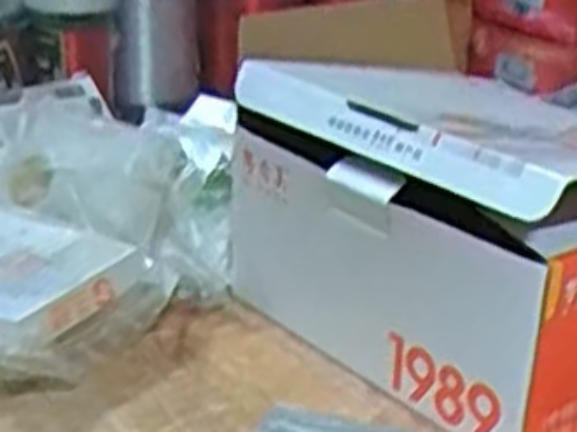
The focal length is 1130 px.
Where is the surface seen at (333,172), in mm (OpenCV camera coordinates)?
(20, -19, 503)

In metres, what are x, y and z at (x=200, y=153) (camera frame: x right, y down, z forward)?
(-0.047, -0.033, 0.608)

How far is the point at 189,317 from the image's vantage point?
22.41 inches

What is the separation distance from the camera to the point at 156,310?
1.802ft

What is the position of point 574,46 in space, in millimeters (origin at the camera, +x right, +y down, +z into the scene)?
(226, -134, 900)

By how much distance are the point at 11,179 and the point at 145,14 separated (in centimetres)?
32.7

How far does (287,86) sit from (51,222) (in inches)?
5.27

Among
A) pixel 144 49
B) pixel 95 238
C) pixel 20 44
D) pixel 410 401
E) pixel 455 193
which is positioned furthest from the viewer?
pixel 144 49

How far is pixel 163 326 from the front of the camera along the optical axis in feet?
1.820

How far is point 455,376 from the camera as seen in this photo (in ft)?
1.553

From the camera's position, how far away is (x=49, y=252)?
0.531m

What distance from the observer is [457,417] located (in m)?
0.476

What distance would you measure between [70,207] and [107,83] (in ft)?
1.101

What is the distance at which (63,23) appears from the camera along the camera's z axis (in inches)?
32.44

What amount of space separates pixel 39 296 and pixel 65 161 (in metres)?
0.087

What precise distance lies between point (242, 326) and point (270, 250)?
0.040 m

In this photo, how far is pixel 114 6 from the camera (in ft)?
2.794

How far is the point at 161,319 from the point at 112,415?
7.7 centimetres

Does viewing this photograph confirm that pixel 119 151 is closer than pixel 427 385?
No

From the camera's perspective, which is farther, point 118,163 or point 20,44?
point 20,44

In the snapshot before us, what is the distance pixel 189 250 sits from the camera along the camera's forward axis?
58.2cm

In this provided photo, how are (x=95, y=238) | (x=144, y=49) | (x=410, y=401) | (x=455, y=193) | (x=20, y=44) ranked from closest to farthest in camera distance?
(x=455, y=193)
(x=410, y=401)
(x=95, y=238)
(x=20, y=44)
(x=144, y=49)
